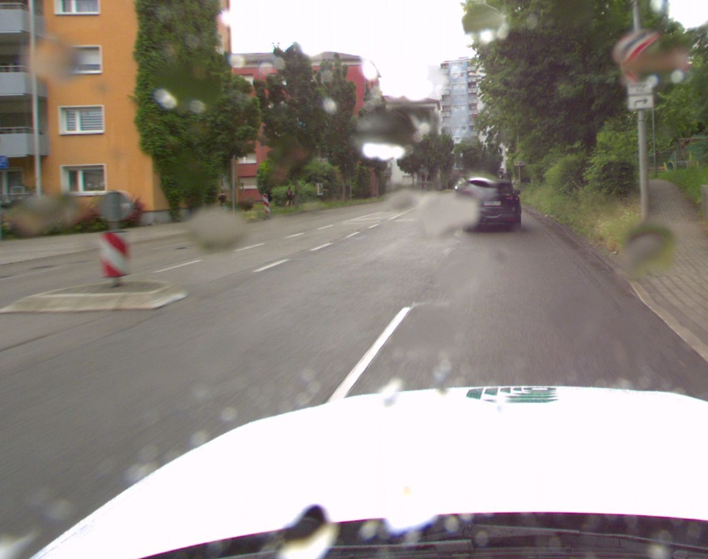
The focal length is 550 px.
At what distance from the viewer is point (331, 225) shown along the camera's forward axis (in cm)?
2068

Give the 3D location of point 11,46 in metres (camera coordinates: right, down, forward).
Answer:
(-15.91, -11.35, 30.32)

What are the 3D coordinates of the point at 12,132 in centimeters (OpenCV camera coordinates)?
(-1585, -737, 3116)

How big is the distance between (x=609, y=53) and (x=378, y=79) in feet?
187

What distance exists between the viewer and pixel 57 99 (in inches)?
1145

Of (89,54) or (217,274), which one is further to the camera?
(89,54)

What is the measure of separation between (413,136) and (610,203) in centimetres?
5802

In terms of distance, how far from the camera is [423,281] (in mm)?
8487

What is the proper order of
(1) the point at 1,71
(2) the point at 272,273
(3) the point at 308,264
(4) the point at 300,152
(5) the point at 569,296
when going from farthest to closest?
(4) the point at 300,152, (1) the point at 1,71, (3) the point at 308,264, (2) the point at 272,273, (5) the point at 569,296

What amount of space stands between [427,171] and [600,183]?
6458 cm

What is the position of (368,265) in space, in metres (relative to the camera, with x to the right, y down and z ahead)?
(0.33, -0.26, 10.33)

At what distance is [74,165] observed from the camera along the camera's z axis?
2950 cm

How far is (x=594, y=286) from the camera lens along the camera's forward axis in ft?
23.8

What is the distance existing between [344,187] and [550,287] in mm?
52539

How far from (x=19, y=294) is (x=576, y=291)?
771cm

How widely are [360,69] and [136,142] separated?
35.8 metres

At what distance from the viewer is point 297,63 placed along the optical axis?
118ft

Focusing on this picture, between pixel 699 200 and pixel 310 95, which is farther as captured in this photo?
pixel 310 95

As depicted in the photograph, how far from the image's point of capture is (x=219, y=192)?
32.5 m

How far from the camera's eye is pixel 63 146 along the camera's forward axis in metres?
29.4

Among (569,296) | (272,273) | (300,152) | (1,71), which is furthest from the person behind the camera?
(300,152)

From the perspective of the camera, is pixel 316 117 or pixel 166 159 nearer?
pixel 166 159

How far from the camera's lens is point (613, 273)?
820 centimetres
